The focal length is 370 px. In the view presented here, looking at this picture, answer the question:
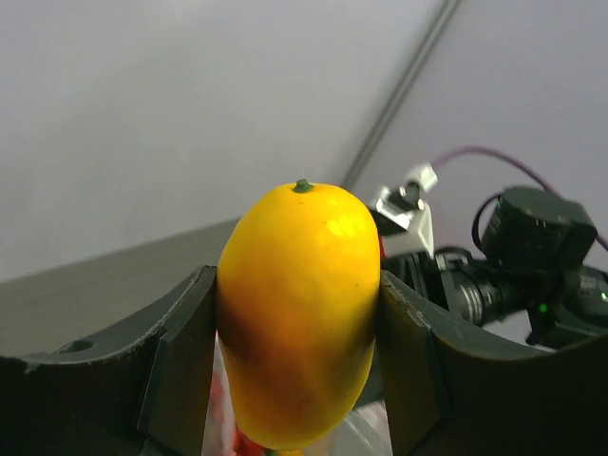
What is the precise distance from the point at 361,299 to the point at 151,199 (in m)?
0.59

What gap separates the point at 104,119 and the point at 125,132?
37 mm

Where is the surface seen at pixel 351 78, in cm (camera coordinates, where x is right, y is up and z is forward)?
(9.3, 30.7, 75.2)

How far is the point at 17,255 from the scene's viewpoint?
0.53 m

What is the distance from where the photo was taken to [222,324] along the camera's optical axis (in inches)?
4.93

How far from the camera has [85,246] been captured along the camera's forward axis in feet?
2.00

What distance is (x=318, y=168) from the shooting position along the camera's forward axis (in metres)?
0.94

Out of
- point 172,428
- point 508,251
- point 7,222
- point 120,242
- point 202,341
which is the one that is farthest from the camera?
point 120,242

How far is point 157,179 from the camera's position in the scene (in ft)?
2.00

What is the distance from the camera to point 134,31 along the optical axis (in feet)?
1.38

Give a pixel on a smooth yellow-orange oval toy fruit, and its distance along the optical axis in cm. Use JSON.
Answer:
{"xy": [299, 313], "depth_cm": 10.9}

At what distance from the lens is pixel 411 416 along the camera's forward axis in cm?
9.7

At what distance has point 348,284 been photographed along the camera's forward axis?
4.38 inches

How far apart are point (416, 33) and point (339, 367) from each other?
840mm

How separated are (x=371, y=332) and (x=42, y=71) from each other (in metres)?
0.45

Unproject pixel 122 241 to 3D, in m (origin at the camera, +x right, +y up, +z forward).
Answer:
(-0.324, -0.021, 0.657)

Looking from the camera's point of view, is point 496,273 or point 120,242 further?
point 120,242

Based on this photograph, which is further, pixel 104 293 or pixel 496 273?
pixel 104 293
